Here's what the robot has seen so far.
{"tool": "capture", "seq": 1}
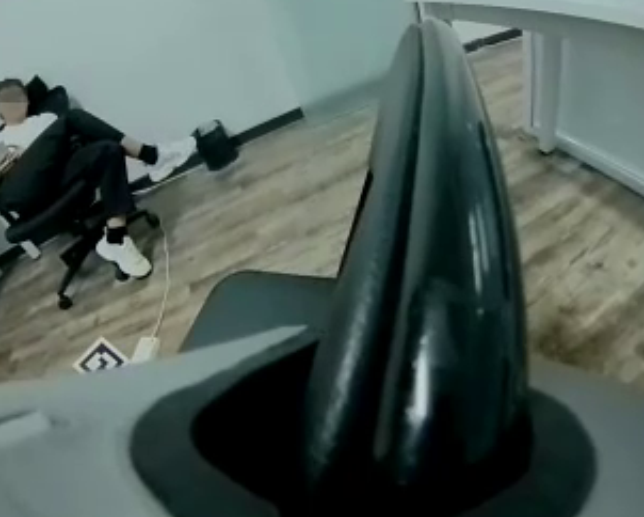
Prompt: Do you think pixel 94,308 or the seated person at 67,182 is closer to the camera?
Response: The seated person at 67,182.

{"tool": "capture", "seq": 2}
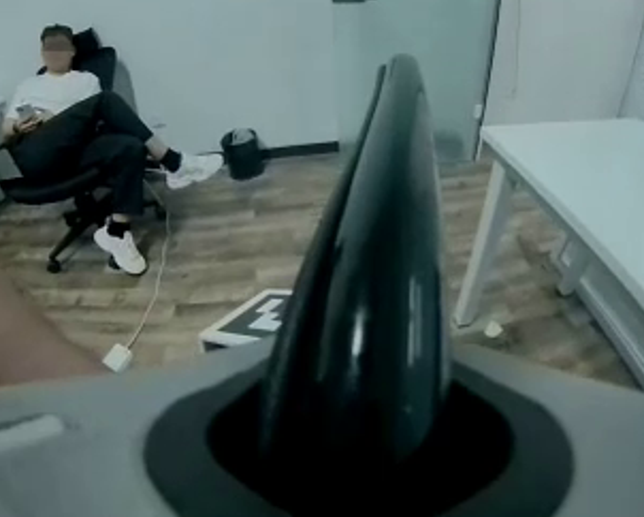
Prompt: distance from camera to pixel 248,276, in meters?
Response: 1.41 m.

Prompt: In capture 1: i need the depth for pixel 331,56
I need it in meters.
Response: 1.62 m.

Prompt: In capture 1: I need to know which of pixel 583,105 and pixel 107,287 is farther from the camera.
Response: Pixel 107,287.

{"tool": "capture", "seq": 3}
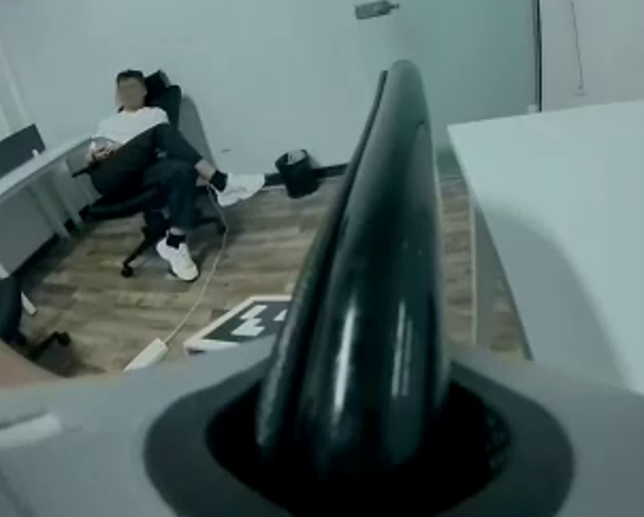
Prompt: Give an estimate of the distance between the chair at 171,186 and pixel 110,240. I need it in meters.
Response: 1.24 m.

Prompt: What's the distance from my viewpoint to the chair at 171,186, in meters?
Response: 1.51 m.

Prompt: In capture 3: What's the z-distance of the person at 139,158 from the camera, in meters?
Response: 1.47 m.

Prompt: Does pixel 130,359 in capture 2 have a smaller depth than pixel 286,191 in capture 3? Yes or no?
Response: Yes.

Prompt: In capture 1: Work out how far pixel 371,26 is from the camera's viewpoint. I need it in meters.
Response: 1.52 m.

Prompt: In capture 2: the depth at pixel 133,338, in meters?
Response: 1.23 m.

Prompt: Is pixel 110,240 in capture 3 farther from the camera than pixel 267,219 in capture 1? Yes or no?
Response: Yes.

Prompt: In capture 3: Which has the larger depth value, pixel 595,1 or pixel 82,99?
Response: Pixel 82,99.

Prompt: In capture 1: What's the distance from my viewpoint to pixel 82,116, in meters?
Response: 1.18 m.

